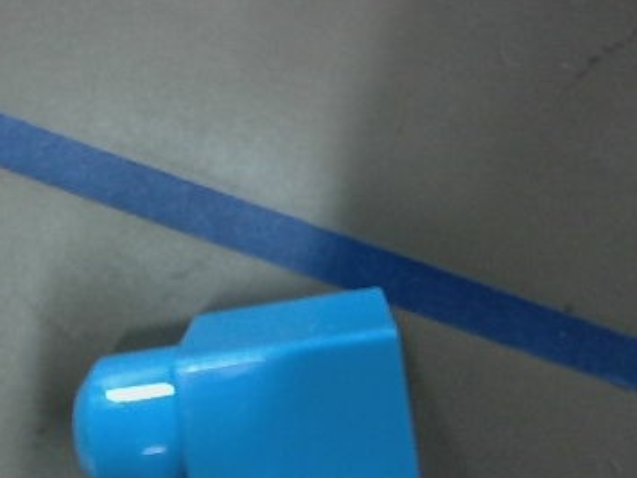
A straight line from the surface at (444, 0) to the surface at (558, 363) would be 7.3 cm long.
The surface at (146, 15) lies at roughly 15.4 cm from the camera.
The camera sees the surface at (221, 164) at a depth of 15.9 cm.
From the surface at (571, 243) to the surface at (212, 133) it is 7.2 cm.
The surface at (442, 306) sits 16.4 cm from the camera.
